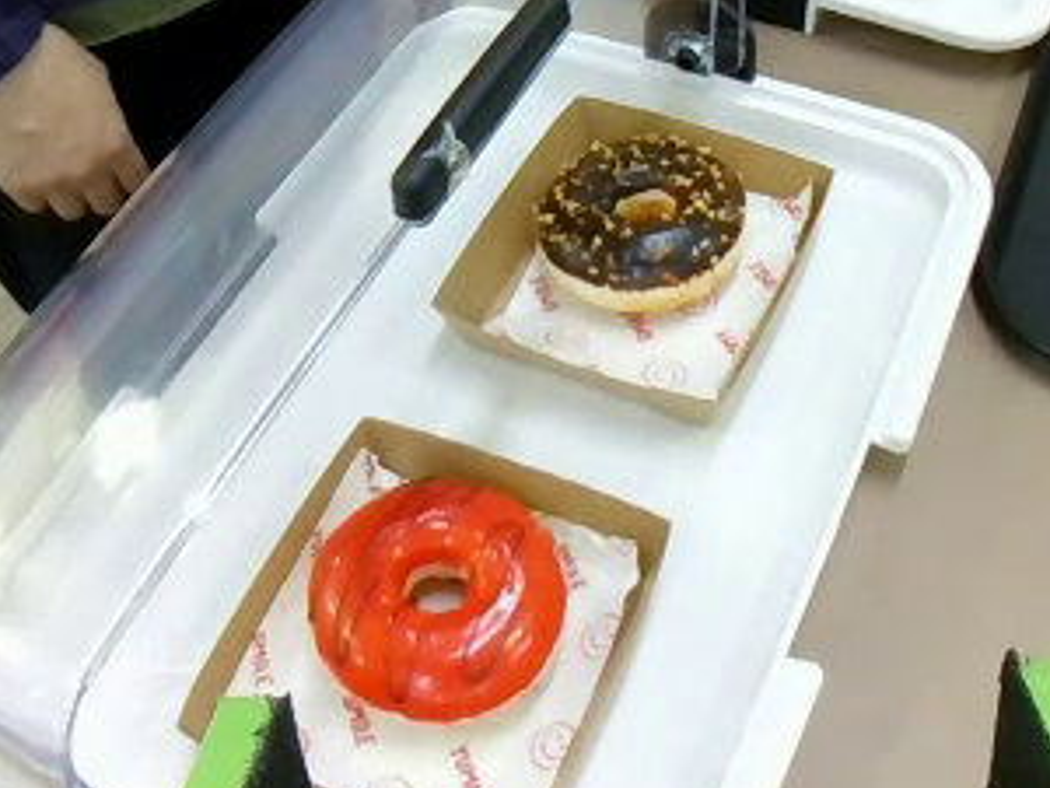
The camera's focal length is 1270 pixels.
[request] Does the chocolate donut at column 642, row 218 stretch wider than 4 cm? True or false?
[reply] True
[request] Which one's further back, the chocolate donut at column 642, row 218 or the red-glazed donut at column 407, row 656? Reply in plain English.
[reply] Looks like the chocolate donut.
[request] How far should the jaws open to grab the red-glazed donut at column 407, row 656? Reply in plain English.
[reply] 8.9 cm
